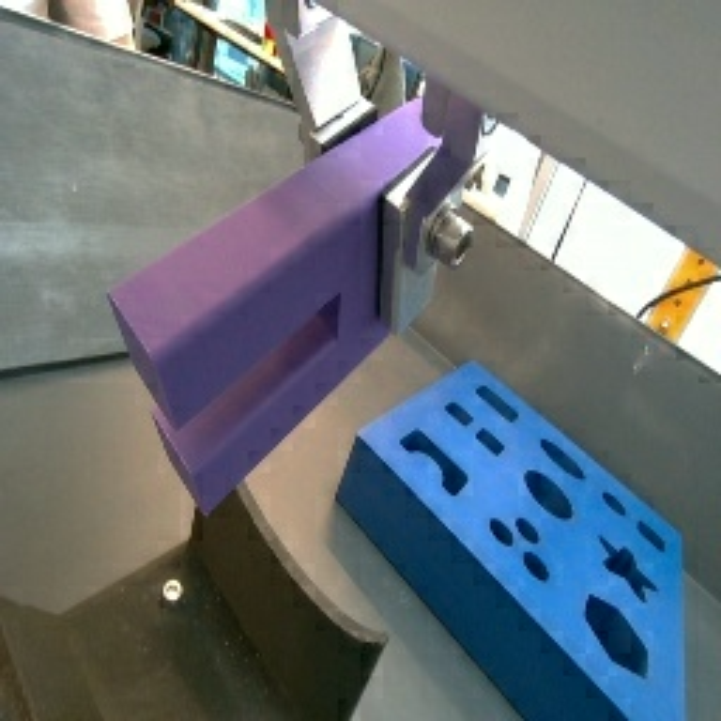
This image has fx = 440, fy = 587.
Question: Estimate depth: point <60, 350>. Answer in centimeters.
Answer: 31.7 cm

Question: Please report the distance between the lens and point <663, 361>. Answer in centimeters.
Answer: 48.0 cm

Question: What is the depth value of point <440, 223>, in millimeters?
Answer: 112 mm

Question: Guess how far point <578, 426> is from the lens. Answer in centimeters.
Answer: 52.0 cm

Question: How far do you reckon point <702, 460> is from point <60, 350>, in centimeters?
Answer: 60.4 cm

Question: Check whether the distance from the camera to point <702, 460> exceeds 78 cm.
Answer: no

